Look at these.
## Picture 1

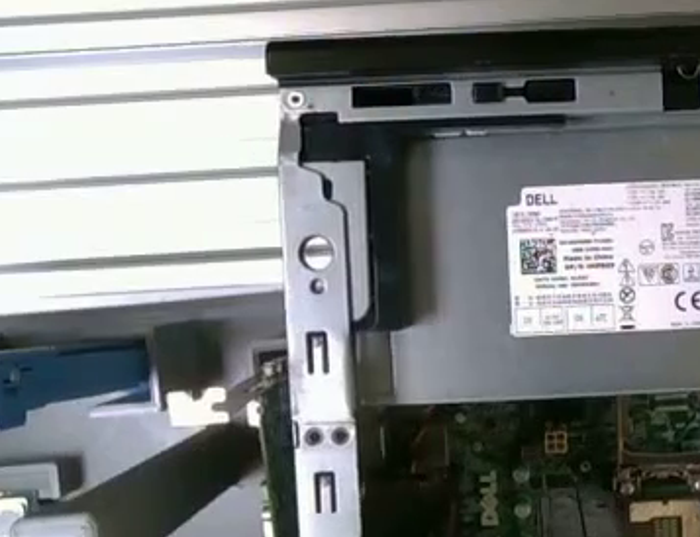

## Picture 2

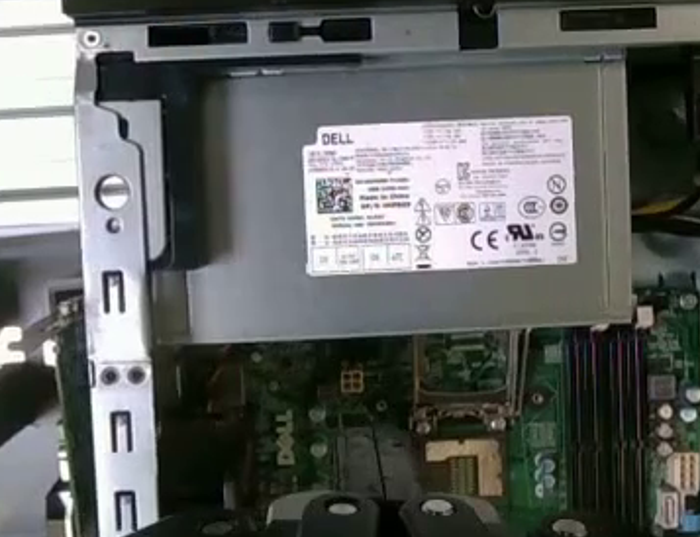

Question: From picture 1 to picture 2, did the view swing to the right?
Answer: yes

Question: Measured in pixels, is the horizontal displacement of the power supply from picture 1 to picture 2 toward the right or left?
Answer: left

